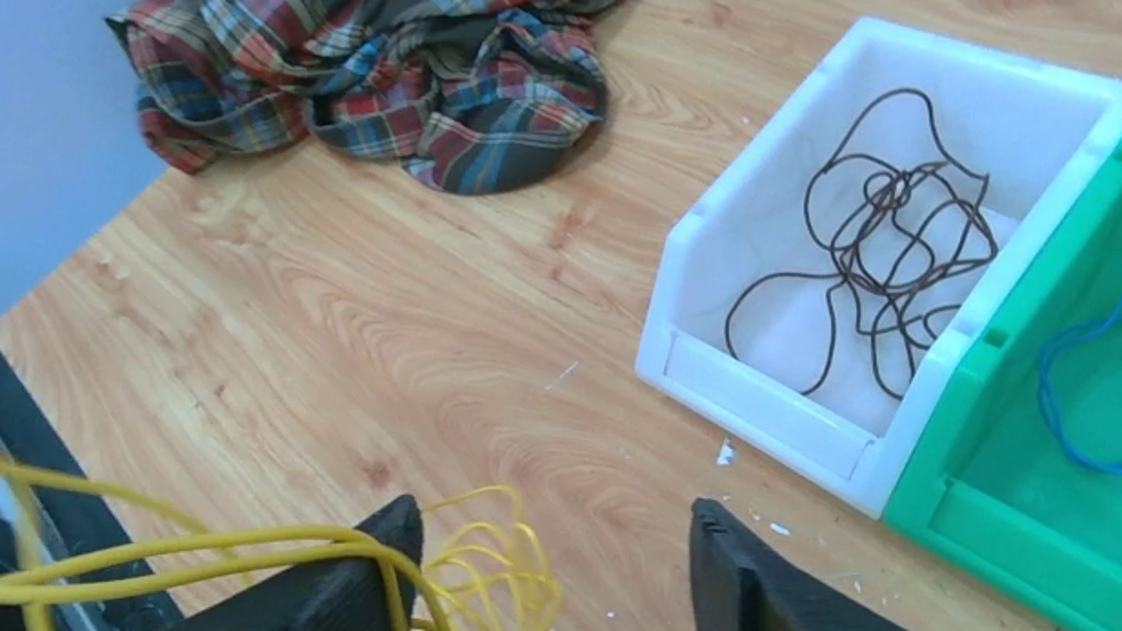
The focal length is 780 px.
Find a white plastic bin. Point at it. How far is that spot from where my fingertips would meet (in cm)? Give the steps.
Where the fingertips would meet: pixel (557, 520), depth: about 14.9 cm
White plastic bin: pixel (1031, 120), depth: about 31.4 cm
Forward = object depth - fingertip depth = 31.4 - 14.9 = 16.5 cm
Right of the fingertips: about 18.6 cm
Down from the fingertips: about -14.0 cm
Distance = sqrt(forward^2 + right^2 + down^2) = sqrt(16.5^2 + 18.6^2 + (-14.0)^2) = 28.5 cm
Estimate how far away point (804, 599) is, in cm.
9.4
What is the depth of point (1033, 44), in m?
0.41
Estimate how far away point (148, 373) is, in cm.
47.7
